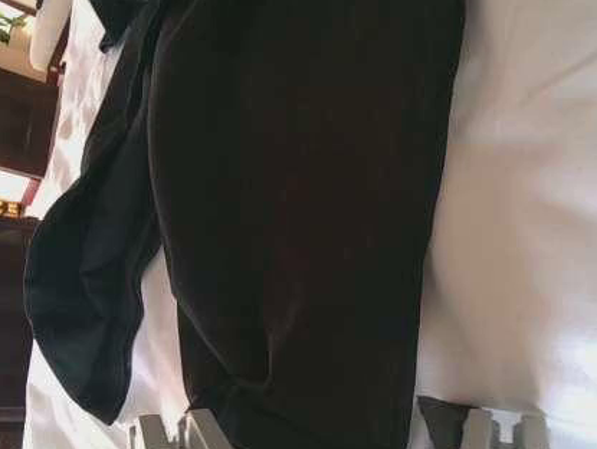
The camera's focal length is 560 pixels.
pixel x=91, y=229 depth (from camera): 14.3 inches
pixel x=331, y=38 distance to camera: 9.2 inches
distance from camera to pixel x=263, y=5: 10.8 inches
nearer the camera, pixel x=117, y=180 or pixel x=7, y=259: pixel x=117, y=180
distant one of pixel x=5, y=274, pixel x=327, y=265: pixel x=5, y=274
pixel x=117, y=180 ↔ pixel x=5, y=274 distance: 116.5 inches
